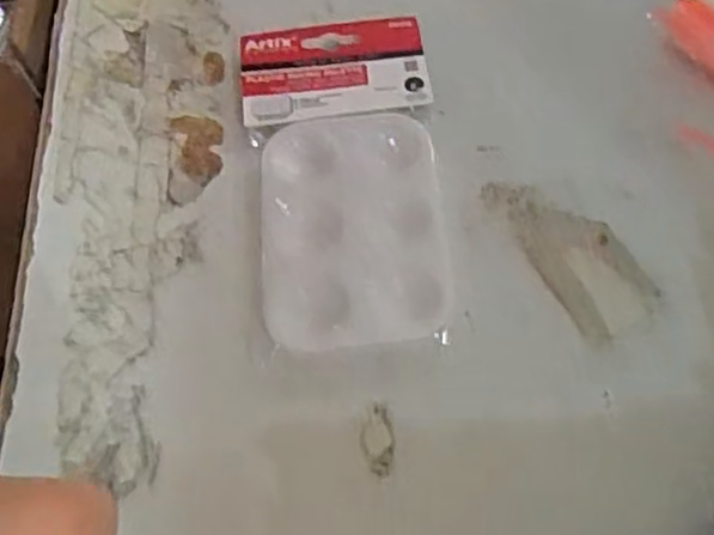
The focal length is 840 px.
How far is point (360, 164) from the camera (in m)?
0.418
